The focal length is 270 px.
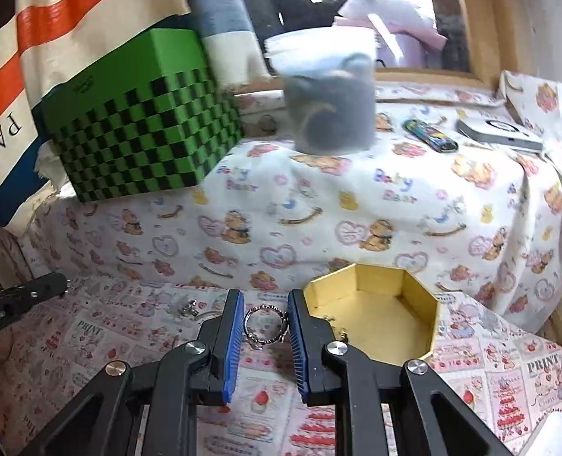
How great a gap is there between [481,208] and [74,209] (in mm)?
458

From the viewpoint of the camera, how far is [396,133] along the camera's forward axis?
232mm

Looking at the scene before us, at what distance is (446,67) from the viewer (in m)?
0.29

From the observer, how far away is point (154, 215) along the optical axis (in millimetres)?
255

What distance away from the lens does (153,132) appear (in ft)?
0.58

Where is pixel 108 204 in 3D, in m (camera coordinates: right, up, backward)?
(-0.198, 0.027, -0.257)

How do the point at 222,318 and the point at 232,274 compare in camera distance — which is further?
the point at 232,274

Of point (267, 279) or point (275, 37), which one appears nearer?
point (275, 37)

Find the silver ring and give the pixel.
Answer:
(264,325)

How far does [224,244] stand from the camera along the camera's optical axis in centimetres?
25.7

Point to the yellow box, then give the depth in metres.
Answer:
[374,308], 0.235 metres

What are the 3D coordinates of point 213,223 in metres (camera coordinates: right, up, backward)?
(-0.064, 0.004, -0.244)

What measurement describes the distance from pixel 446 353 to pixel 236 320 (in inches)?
7.81

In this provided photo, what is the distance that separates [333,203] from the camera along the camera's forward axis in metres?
0.21

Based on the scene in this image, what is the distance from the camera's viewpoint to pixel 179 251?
0.915 feet

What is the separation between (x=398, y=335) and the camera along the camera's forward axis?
201mm

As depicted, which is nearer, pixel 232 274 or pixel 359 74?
pixel 359 74

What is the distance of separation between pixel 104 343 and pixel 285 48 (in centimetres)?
34.0

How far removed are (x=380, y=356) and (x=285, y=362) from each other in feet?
0.26
